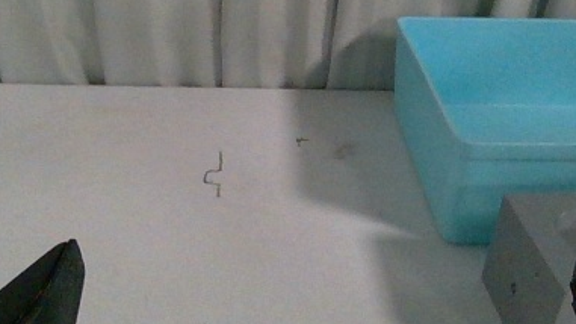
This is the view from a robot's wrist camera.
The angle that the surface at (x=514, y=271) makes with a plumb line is 1 degree.
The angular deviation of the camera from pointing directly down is 54 degrees.
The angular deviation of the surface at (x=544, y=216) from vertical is 88 degrees.
